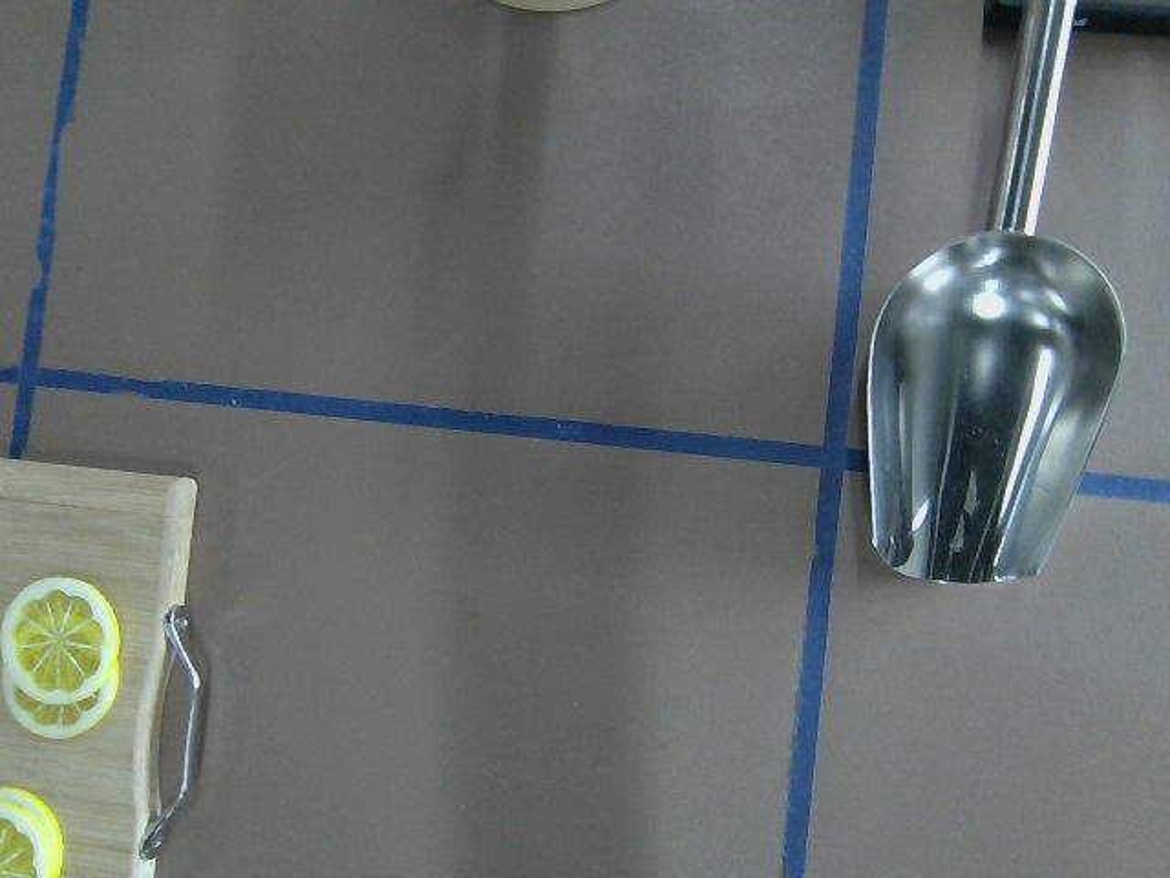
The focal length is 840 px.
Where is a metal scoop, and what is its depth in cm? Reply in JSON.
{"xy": [997, 346], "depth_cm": 34.4}
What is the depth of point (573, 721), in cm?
39.1
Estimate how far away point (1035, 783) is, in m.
0.368
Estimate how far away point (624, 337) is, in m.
0.398
